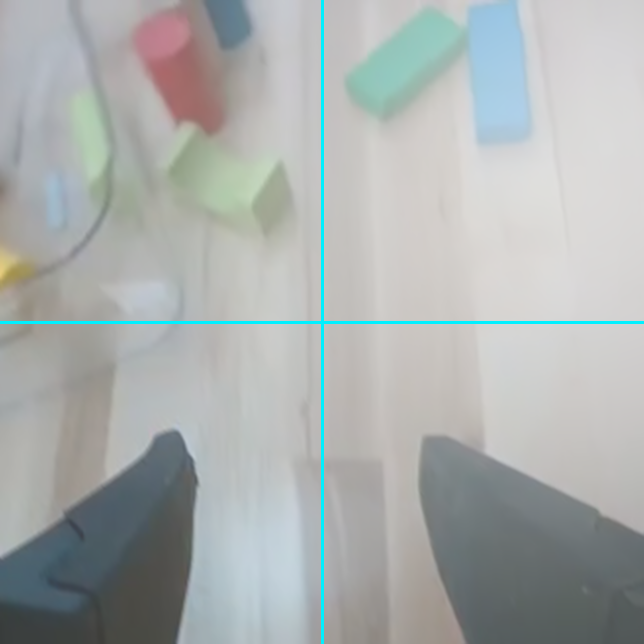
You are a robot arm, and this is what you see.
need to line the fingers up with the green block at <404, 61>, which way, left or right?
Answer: Right.
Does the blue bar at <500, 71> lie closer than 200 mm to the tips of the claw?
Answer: No.
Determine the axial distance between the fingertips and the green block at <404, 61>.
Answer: 260 mm.
